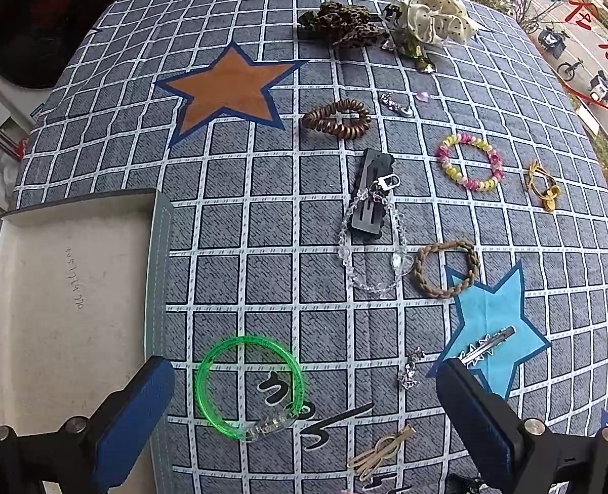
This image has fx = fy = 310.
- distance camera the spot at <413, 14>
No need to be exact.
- 26 centimeters.
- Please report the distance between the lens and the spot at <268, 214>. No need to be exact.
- 25 centimeters.
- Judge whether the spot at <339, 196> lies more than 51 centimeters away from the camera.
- No.
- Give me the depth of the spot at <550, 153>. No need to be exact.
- 28 centimeters.
